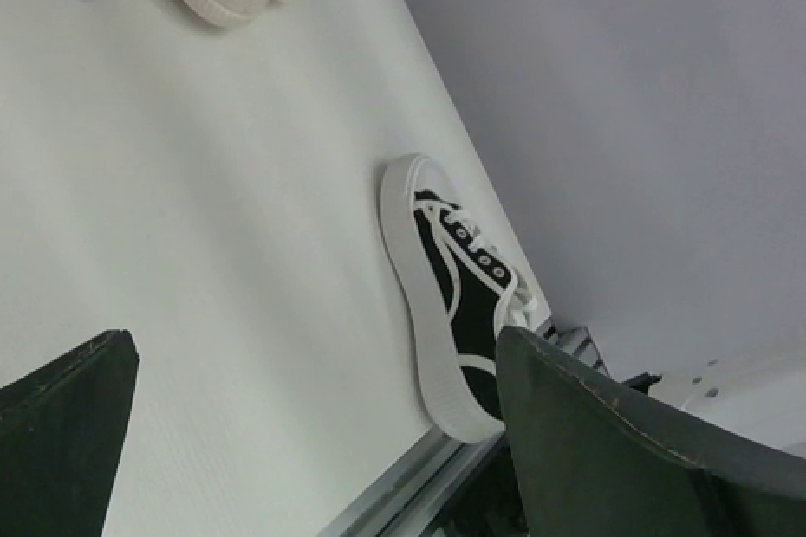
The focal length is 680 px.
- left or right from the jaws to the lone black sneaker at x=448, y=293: right
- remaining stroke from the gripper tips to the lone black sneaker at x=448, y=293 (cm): 24
